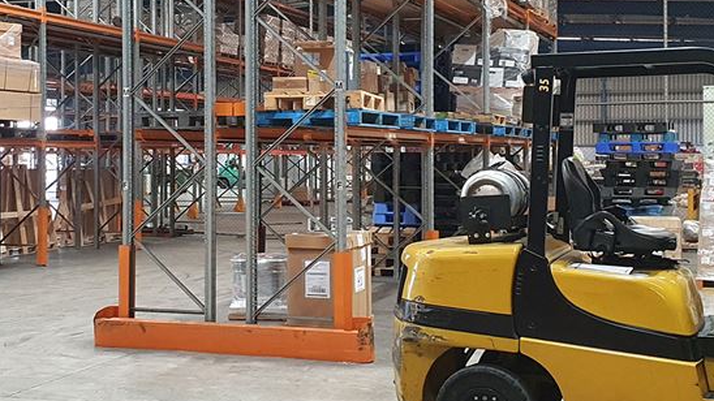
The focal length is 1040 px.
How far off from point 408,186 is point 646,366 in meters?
8.45

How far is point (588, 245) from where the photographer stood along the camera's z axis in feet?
18.3

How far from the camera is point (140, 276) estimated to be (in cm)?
1387

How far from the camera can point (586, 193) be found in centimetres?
569

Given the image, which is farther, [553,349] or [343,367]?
[343,367]

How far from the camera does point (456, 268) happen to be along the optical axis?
559 centimetres

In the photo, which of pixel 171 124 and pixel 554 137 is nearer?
pixel 554 137

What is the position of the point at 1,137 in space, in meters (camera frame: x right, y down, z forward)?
(-4.88, -0.86, 13.89)

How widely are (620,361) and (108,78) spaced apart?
15128 millimetres

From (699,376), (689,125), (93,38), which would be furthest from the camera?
(689,125)

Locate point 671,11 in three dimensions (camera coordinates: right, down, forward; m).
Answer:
(8.61, -5.25, 29.52)

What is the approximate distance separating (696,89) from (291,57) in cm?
2458

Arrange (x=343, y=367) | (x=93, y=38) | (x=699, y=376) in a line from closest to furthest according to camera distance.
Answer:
(x=699, y=376)
(x=343, y=367)
(x=93, y=38)

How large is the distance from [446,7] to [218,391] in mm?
7690

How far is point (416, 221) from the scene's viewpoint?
13.8 m

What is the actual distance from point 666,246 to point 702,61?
940 millimetres

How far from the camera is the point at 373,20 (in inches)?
634

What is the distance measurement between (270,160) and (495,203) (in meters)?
24.5

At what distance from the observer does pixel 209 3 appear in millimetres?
8453

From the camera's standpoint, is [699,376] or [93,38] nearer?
[699,376]

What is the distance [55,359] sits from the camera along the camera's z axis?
8.28 m

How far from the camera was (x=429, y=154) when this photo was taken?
11394 millimetres

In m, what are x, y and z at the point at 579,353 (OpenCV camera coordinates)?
(1.09, 0.75, 5.34)
